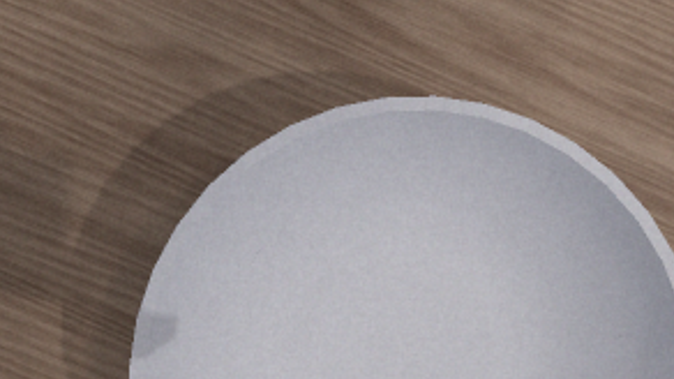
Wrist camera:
### Looking at this photo, what's the depth of the bowl at [421, 333], in cm? Don't use digits.
Twenty-three centimetres

### Give me the range from the camera to point [93, 181]. I need it in cm. Don't use digits.
Twenty-three centimetres

### Estimate the true distance between the bowl at [421, 333] and point [167, 324]. I need it in cm. Don't use digits.
Seven centimetres

### depth from camera for point [384, 336]
I need it in cm. Don't use digits.
Twenty-three centimetres

### Out of point [167, 324] and point [649, 192], which is closer in?
Point [167, 324]

### distance camera point [363, 183]
I need it in cm. Don't use digits.
Twenty-two centimetres

